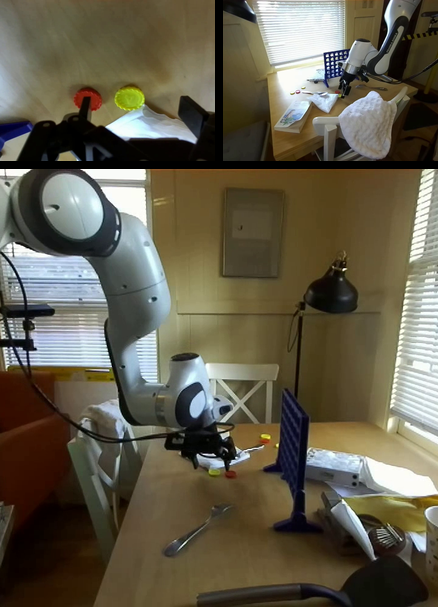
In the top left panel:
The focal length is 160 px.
| the yellow disc near [129, 98] width estimate | 32 mm |
| the red disc near [96, 97] distance from viewpoint | 182 mm |
| the yellow disc near [129, 98] range from camera | 179 mm |
